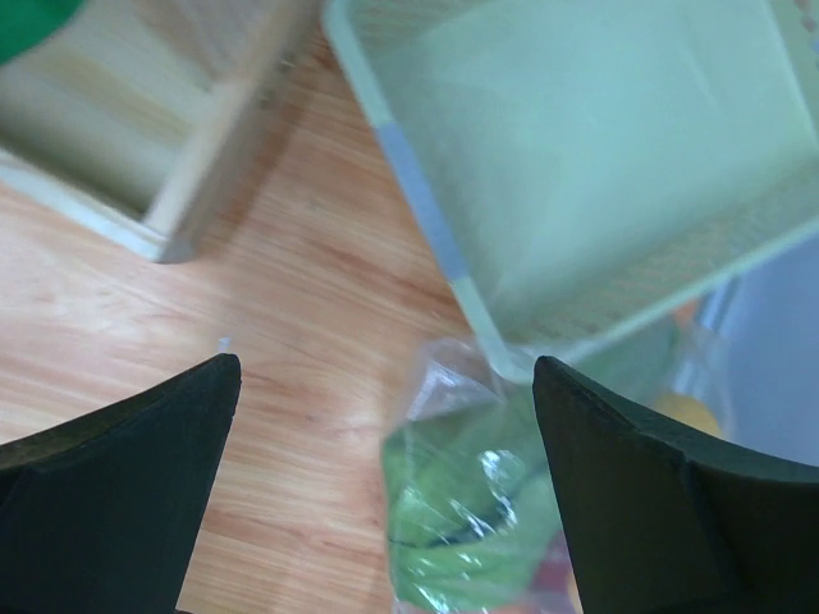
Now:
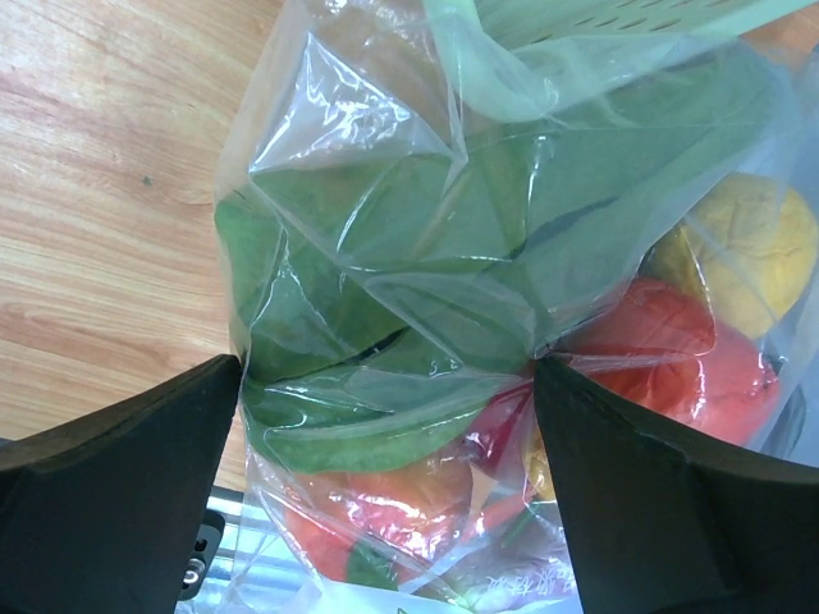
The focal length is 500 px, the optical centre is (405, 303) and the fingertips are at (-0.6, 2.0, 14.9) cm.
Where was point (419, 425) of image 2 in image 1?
[497, 567]
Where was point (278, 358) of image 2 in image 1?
[410, 532]
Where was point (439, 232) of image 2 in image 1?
[495, 438]
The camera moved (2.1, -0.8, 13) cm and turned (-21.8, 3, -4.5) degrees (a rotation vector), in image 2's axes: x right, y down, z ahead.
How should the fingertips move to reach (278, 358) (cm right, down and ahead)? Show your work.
In image 1: (410, 532)
Lens distortion: small
Corrected for the turn = (410, 532) rotated by (21.8, -3, 4.5) degrees = (375, 327)
Parallax in x = 375 - 278 = 97 px
Pixels from centre = 375 - 405 = -30 px
Depth = (focal length * move right - pixels from centre * move ahead) / parallax = (500 * 2.1 - (-30) * 13) / 97 = (1050 - (-390)) / 97 = 1440 / 97 = 14.8 cm
Right of the camera = (x - centre x) * depth / focal length = (278 - 405) * 14.8 / 500 = -3.8 cm
Down from the camera = (y - centre y) * depth / focal length = (358 - 303) * 14.8 / 500 = 1.6 cm
Offset = (right, down, depth) - fingertips = (-3.8, 1.6, 14.8) - (-0.6, 2.0, 14.9) = (-3.2, -0.4, -0.1) cm
Between the fingers? maybe
